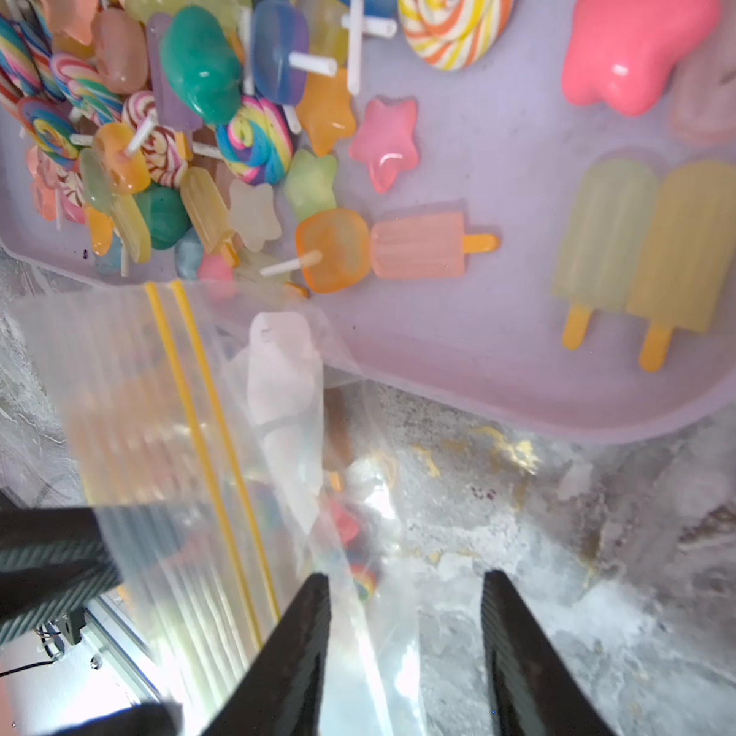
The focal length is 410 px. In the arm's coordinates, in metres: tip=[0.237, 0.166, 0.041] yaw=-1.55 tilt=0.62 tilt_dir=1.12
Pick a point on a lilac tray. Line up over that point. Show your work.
Lilac tray: at (459, 341)
Where the gripper would land: (464, 523)
Offset right in the picture ≈ -0.002 m
Offset up in the picture ≈ 0.052 m
Picture right, in the arm's axes = (cos(yaw), sin(yaw)) = (cos(-1.55), sin(-1.55)) = (0.021, -1.000)
Picture up, in the arm's axes = (-sin(yaw), cos(yaw)) = (1.000, 0.021)
Move = offset right × picture right + offset up × picture up = -0.002 × (0.021, -1.000) + 0.052 × (1.000, 0.021) = (0.052, 0.003) m
Goal = tip + move = (0.237, 0.166) + (0.052, 0.003) = (0.289, 0.169) m
Distance to move = √(0.052² + 0.003²) = 0.052 m
Already lined up (within 0.02 m)? 0.052 ≥ 0.02, so no
